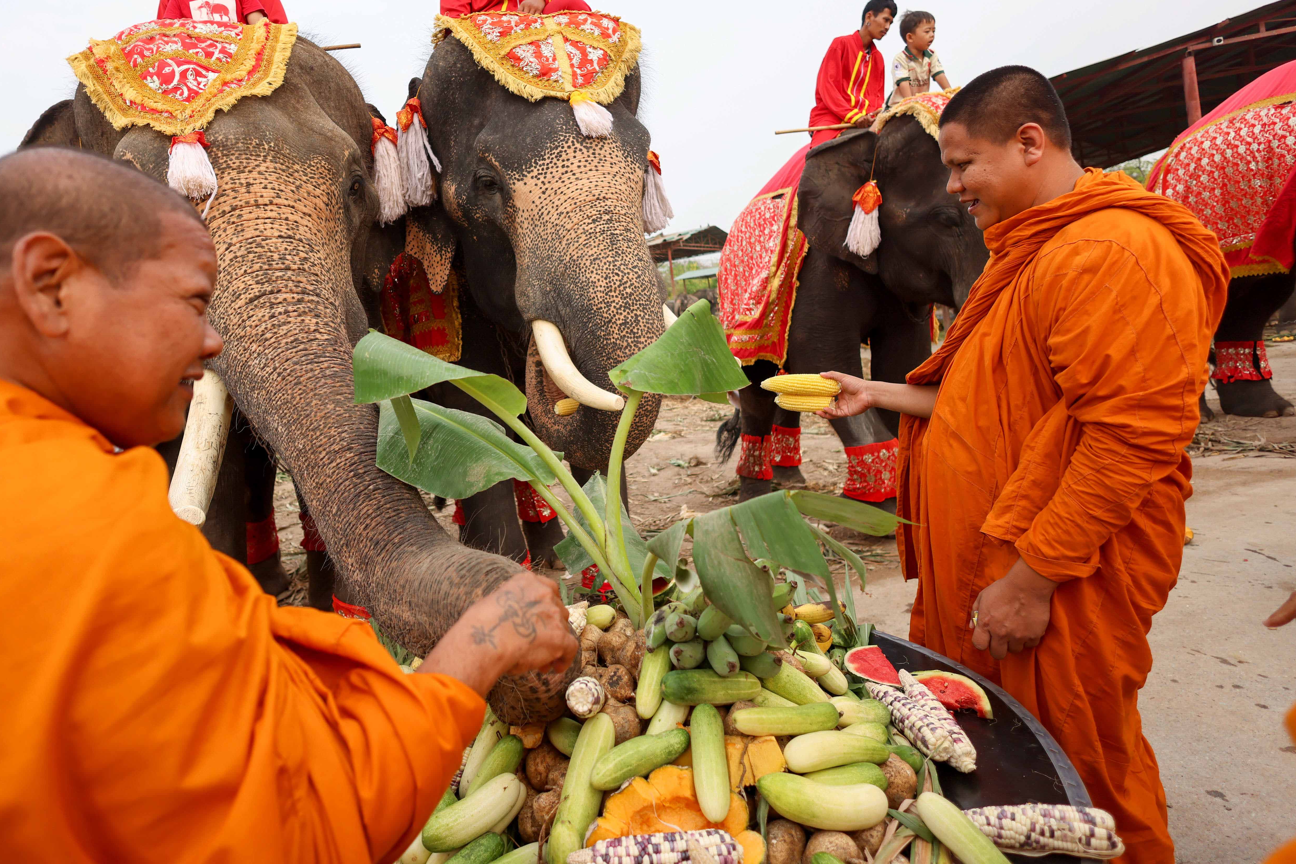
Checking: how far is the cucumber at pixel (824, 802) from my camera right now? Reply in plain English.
In this image, the depth of the cucumber at pixel (824, 802) is roughly 1.36 m.

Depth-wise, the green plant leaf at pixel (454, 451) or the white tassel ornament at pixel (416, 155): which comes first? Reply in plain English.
In the depth comparison of the green plant leaf at pixel (454, 451) and the white tassel ornament at pixel (416, 155), the closer one is the green plant leaf.

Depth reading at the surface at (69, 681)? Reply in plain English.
The surface at (69, 681) has a depth from the camera of 0.87 m.

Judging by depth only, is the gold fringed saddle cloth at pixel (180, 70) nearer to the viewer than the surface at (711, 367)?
No

